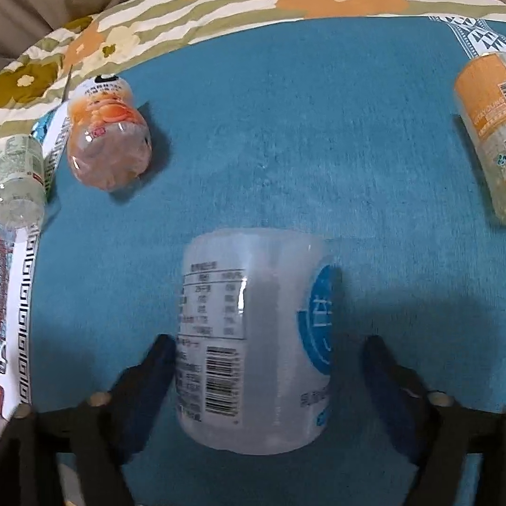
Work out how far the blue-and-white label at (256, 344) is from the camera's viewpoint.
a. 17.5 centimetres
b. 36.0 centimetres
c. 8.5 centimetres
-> c
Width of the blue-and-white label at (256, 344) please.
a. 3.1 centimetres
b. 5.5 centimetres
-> b
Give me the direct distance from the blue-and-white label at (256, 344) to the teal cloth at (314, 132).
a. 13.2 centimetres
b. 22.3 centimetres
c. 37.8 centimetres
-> a
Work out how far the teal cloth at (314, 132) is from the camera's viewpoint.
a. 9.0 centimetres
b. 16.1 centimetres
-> b
